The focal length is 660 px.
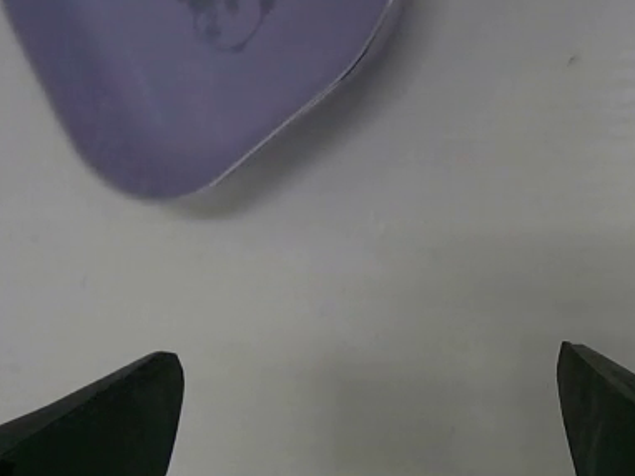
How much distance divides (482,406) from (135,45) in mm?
180

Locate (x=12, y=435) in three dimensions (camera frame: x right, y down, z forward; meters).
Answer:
(-0.044, 0.029, 0.099)

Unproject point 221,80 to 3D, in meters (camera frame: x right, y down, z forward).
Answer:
(-0.033, -0.056, 0.243)

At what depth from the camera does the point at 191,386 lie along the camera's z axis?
262 mm

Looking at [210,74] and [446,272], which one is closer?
[446,272]

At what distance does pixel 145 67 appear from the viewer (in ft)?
0.83

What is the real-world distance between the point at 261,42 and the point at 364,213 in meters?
0.07

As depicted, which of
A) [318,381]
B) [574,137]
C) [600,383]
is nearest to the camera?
[600,383]

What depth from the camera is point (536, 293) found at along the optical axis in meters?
0.19

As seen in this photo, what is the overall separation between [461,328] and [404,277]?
25 mm

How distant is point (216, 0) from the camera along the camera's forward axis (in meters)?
0.24

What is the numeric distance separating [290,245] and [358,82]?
6.1cm

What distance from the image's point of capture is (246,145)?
0.23 meters

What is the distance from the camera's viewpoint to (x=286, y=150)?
0.765 ft

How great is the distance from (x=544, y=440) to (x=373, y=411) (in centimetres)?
5.8

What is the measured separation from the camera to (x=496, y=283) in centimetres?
19.7

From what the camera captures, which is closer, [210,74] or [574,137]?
[574,137]

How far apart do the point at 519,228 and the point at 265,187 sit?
0.303 ft

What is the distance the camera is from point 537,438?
0.629 feet

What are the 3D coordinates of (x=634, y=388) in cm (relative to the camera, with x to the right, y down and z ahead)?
(5.4, 2.6, 10.5)

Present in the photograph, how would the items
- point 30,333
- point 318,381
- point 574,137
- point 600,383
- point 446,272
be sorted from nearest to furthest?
point 600,383
point 574,137
point 446,272
point 318,381
point 30,333

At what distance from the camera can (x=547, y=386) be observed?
0.19 metres

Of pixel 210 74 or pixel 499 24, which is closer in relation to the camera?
pixel 499 24
